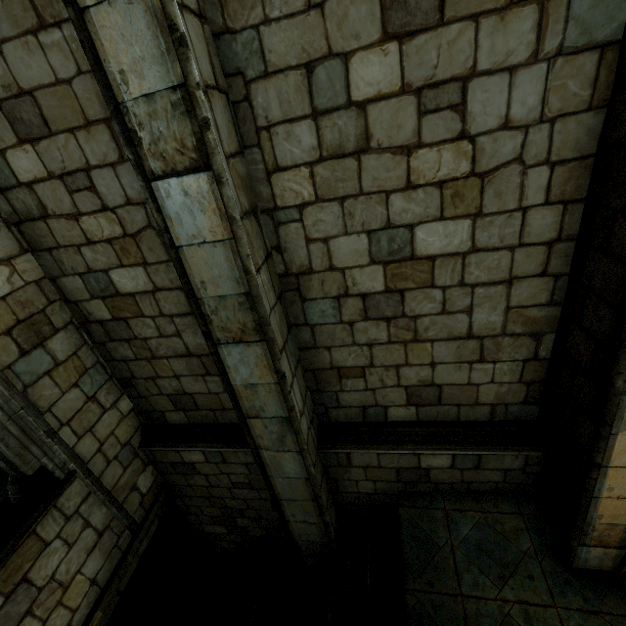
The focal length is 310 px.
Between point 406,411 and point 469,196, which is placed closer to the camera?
point 469,196

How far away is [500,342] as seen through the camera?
12.1 feet

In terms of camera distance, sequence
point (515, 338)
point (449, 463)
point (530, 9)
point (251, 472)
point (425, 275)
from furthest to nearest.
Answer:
1. point (251, 472)
2. point (449, 463)
3. point (515, 338)
4. point (425, 275)
5. point (530, 9)

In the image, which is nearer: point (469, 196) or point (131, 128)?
point (131, 128)

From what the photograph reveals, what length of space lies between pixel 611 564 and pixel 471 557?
4.87 ft

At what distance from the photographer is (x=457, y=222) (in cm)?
306

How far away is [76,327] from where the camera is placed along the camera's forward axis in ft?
15.0

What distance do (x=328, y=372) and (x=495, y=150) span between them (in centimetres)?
308

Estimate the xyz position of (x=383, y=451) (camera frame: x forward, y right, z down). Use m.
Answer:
(4.47, 1.01, 1.98)

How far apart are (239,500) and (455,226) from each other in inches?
232

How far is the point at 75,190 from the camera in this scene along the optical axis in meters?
3.50

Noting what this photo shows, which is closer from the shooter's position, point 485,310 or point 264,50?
point 264,50

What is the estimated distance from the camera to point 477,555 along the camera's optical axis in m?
4.05

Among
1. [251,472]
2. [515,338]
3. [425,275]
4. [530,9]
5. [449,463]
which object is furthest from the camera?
[251,472]

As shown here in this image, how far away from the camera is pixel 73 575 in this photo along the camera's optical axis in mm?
4230

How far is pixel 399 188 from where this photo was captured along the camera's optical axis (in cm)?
299

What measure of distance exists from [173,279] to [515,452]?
4945mm

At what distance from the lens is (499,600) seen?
366 centimetres

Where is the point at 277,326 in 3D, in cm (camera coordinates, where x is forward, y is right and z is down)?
(352, -40, 15)

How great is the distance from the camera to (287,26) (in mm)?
2508

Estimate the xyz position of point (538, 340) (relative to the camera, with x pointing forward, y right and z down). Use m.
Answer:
(3.61, 2.60, 0.32)

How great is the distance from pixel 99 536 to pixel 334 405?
3.97 meters

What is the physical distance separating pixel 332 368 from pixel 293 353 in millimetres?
619
